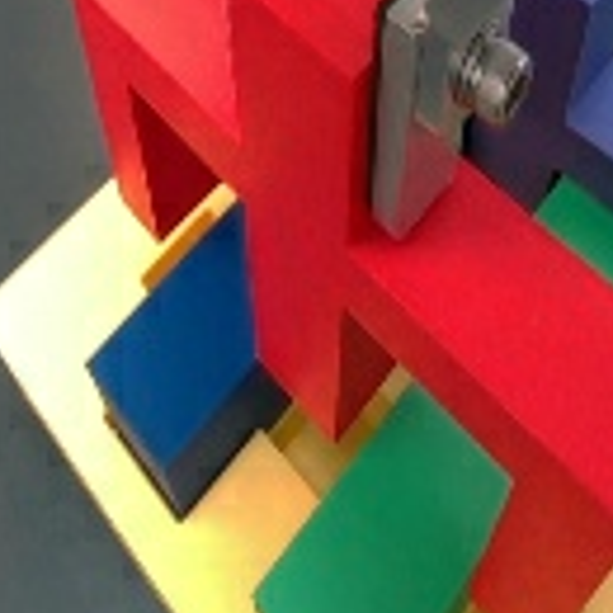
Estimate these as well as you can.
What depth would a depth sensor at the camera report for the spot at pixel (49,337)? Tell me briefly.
Estimated at 25.2 cm.

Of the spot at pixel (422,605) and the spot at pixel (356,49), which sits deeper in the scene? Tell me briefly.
The spot at pixel (422,605) lies farther out.

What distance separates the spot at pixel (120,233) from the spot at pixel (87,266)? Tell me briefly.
I'd say 1.5 cm.

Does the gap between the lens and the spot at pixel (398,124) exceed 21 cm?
no

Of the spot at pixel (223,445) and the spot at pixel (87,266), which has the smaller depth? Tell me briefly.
Should be the spot at pixel (223,445).

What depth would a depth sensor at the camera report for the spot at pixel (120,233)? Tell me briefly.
Close to 26.8 cm.

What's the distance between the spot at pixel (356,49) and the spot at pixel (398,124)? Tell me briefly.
Straight line: 1.2 cm.

